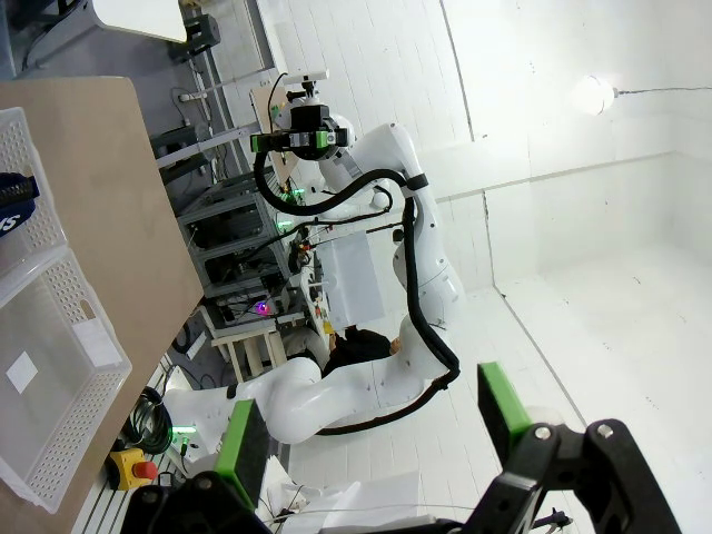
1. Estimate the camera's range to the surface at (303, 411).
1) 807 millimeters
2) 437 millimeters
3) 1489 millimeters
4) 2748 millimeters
1)
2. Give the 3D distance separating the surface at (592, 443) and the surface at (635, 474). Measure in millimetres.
17 millimeters
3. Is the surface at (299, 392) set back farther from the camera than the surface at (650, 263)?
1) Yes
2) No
2)
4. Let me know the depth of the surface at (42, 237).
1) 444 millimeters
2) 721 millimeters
1)
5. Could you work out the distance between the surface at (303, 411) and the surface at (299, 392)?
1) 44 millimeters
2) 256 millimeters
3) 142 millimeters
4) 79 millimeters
1)
